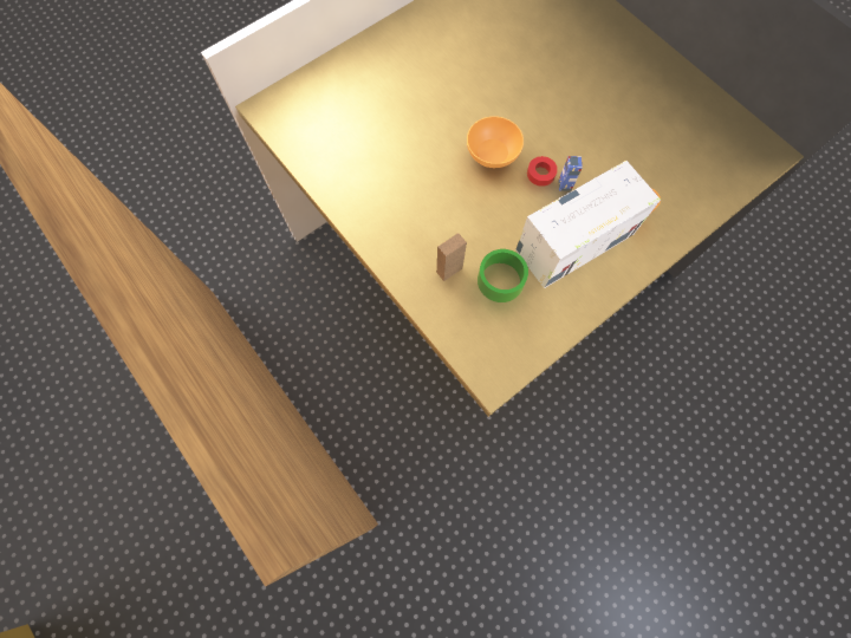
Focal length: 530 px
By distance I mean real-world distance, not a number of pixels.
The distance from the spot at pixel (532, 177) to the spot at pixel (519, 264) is 21 cm.
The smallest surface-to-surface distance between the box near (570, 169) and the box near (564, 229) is 5 cm.
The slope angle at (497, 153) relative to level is 0°.
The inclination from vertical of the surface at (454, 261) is 0°.
